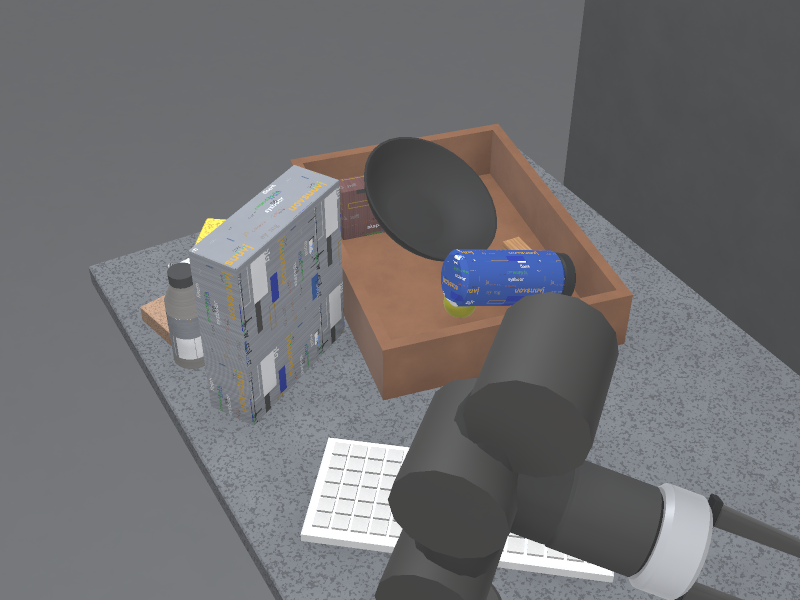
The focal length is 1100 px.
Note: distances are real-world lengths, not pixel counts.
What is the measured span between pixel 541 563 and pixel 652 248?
0.737m

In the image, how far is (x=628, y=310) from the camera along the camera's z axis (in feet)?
4.165

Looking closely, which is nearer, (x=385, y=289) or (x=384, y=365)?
(x=384, y=365)

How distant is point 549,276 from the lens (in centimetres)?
128.7

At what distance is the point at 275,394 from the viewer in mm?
1216

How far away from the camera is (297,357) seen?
1.233 meters

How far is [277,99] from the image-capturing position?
3.182 metres

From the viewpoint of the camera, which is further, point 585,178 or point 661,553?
point 585,178

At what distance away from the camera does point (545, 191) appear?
1417 mm

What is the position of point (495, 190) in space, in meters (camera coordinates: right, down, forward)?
(0.134, -0.154, 1.547)

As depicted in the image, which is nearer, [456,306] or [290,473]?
[290,473]

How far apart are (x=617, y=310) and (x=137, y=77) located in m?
2.363

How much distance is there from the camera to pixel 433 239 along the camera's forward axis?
1.395 metres

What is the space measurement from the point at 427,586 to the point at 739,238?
0.805 m

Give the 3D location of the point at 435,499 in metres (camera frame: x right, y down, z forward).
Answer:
(0.024, 0.137, 0.757)

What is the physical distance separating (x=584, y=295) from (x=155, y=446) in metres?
1.092

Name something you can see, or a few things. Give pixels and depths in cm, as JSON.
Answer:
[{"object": "jar", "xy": [504, 276], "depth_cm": 126.3}, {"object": "bottle", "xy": [183, 318], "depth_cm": 121.8}]

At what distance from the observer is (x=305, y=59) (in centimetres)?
337.3
